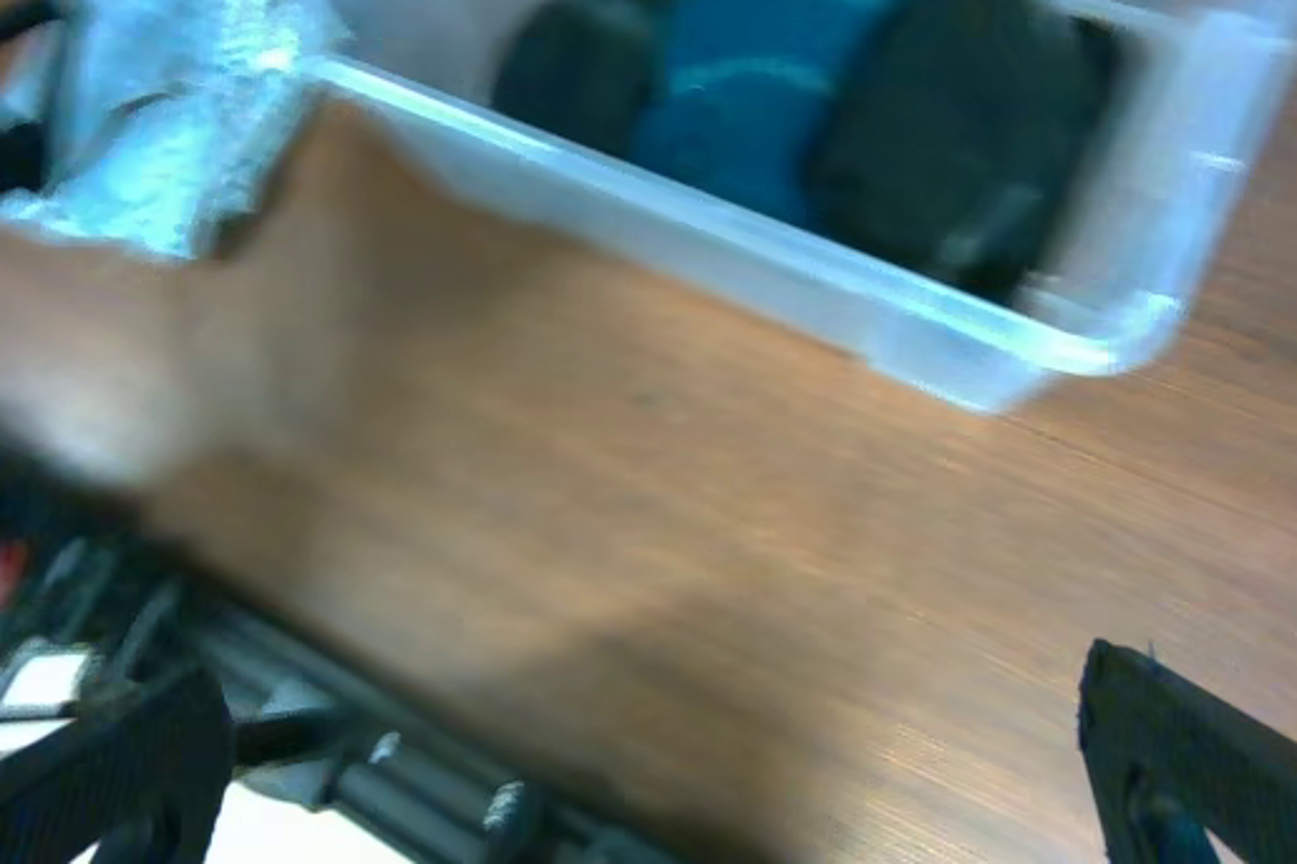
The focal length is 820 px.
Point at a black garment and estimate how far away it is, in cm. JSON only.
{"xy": [940, 170], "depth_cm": 33.4}
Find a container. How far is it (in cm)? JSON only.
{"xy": [1215, 16], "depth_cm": 33.2}
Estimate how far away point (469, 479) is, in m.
0.444
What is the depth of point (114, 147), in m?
0.515
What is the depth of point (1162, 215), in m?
0.291
